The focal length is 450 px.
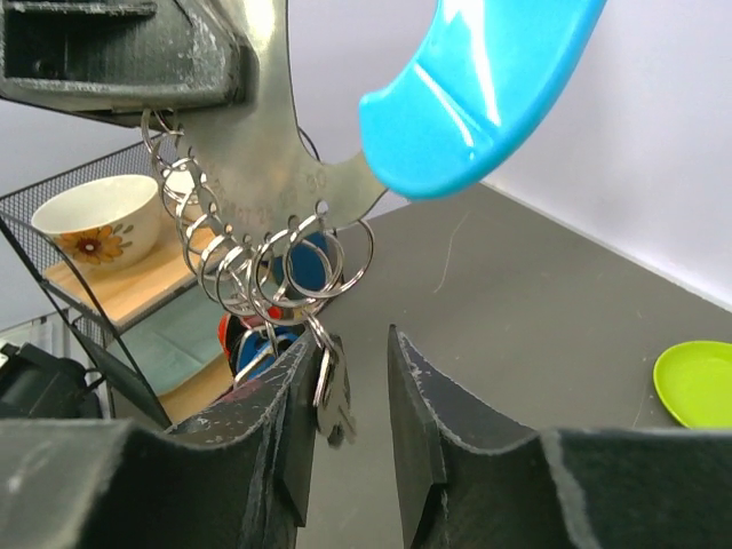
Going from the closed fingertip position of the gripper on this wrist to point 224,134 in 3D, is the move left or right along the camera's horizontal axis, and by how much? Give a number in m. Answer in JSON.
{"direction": "left", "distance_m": 0.034}

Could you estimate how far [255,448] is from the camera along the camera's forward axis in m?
0.064

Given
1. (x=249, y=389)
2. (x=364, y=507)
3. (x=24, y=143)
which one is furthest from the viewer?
(x=24, y=143)

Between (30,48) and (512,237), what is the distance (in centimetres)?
68.9

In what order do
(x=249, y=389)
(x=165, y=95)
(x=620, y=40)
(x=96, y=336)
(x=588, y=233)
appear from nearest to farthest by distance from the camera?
(x=249, y=389)
(x=165, y=95)
(x=96, y=336)
(x=620, y=40)
(x=588, y=233)

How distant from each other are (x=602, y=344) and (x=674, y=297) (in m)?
0.145

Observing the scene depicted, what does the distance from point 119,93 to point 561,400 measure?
0.486 meters

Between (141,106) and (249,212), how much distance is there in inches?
2.01

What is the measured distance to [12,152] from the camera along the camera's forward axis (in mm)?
549

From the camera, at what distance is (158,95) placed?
4.69 inches

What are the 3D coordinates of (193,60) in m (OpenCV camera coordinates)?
(-0.044, -0.056, 0.113)

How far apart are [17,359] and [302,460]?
15.60 inches

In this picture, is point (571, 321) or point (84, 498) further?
point (571, 321)

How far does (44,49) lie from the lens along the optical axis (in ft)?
0.441

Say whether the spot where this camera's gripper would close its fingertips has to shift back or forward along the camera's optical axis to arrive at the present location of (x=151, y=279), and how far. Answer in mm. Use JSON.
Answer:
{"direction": "forward", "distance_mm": 280}

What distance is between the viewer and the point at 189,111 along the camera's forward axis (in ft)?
0.419

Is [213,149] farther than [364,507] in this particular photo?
No

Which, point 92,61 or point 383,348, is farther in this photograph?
point 383,348

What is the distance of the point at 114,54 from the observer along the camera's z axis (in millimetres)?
127

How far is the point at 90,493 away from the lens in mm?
31

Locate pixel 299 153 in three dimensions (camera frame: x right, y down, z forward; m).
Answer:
(-0.015, -0.029, 0.103)

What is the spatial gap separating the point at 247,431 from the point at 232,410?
0.014m

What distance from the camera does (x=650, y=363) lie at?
0.508 metres

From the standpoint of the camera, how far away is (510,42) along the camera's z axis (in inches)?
2.60

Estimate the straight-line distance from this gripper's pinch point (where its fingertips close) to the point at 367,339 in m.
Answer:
0.433

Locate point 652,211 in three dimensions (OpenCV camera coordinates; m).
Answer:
(0.409, -0.096, 0.633)

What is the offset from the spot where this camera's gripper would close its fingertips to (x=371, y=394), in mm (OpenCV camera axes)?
(10, 111, 359)
